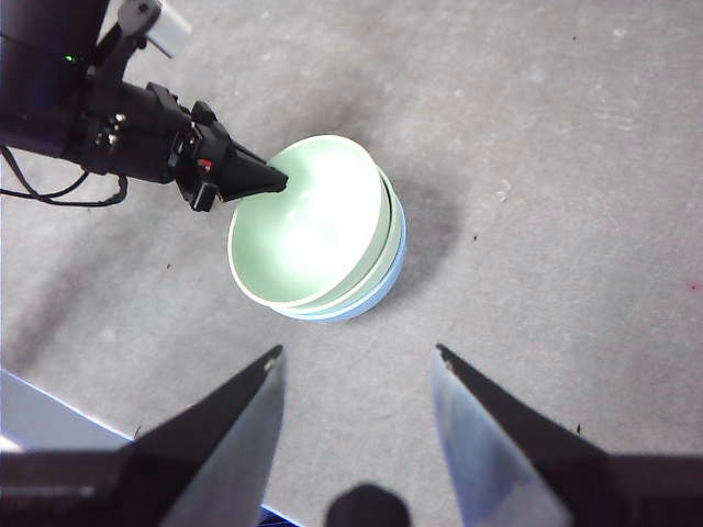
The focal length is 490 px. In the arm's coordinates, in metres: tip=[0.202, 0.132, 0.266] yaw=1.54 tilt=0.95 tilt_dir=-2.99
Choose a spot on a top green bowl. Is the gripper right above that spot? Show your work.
Top green bowl: at (305, 240)
Where the gripper would land: (449, 502)
Gap right in the image ~ -0.098 m
Gap up in the image ~ 0.194 m
Image right, in the arm's axes = (cos(yaw), sin(yaw)) = (cos(1.54), sin(1.54)) = (0.031, 1.000)
Image up, in the arm's axes = (-sin(yaw), cos(yaw)) = (-1.000, 0.031)
Move = gap right * image right + gap up * image up = -0.098 * (0.031, 1.000) + 0.194 * (-1.000, 0.031) = (-0.197, -0.092) m
New position = tip + move = (0.202, 0.132) + (-0.197, -0.092) = (0.005, 0.040) m
Distance to move = sqrt((-0.197)**2 + (-0.092)**2) = 0.217 m
Lined up (within 0.02 m)? 0.217 >= 0.02, so no
